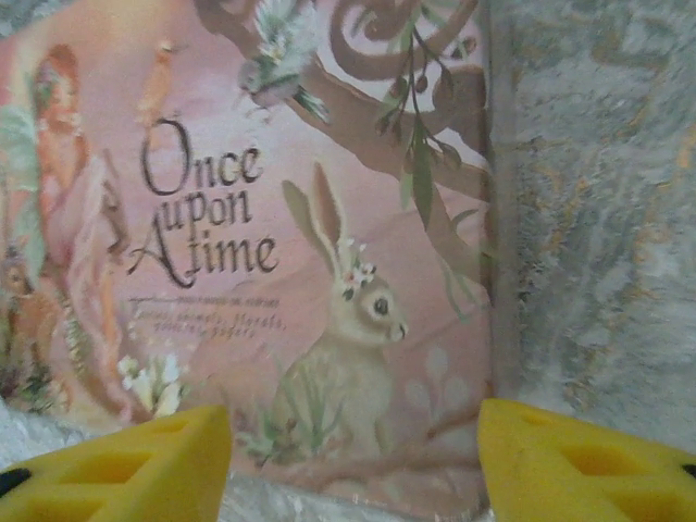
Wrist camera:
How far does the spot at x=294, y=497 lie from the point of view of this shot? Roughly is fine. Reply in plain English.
Relative to the camera, the spot at x=294, y=497 sits at a depth of 0.24 m.
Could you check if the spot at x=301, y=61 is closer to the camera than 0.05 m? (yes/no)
No.
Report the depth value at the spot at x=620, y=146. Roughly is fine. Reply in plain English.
The depth of the spot at x=620, y=146 is 0.16 m.
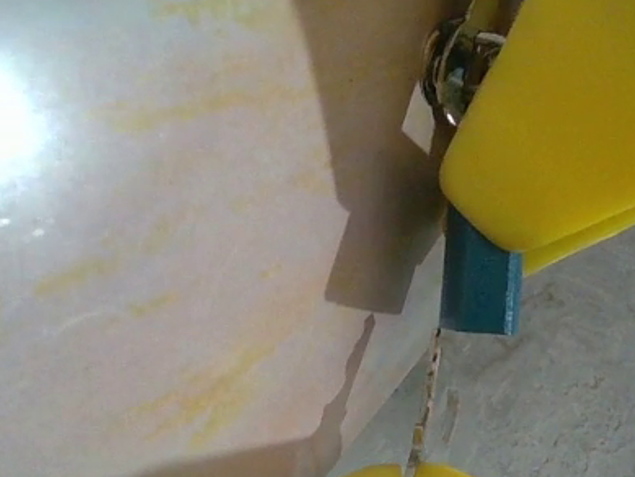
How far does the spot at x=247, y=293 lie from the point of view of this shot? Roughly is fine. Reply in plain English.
Relative to the camera, the spot at x=247, y=293 sits at a depth of 0.07 m.
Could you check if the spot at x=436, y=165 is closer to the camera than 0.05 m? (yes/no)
No.
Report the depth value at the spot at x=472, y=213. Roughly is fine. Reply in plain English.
The depth of the spot at x=472, y=213 is 0.08 m.
